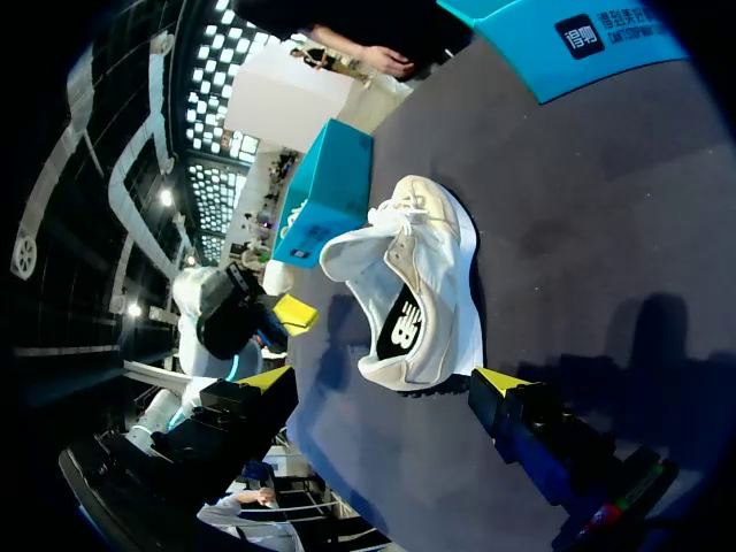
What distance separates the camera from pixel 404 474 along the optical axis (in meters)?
0.276

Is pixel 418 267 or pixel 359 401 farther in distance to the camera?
pixel 359 401

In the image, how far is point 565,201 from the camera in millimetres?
182

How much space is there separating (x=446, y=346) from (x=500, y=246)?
0.412 ft

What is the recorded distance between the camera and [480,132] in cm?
28.6

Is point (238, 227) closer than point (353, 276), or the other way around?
point (353, 276)

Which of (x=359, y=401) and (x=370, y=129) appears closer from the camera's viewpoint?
(x=359, y=401)

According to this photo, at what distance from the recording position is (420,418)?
284mm

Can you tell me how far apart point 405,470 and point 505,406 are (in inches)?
12.21

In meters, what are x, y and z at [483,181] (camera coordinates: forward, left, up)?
(0.274, -0.128, 0.131)

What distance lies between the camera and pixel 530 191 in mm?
217

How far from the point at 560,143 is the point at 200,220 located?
378.65 inches

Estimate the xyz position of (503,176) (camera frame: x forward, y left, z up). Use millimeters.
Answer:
(249, -145, 130)

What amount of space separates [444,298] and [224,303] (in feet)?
0.831

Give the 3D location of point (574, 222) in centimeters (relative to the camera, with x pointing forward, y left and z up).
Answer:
(17.3, -18.1, 5.8)

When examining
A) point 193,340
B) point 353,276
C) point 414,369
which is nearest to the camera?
point 414,369

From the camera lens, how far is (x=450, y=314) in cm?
21.9

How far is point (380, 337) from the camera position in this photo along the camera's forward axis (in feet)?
0.829

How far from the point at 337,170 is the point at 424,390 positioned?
471mm

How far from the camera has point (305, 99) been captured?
158.78 inches

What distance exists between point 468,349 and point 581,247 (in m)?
0.150

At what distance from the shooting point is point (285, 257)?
0.694 meters

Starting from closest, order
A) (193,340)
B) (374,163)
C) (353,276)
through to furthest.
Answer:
(353,276) → (193,340) → (374,163)
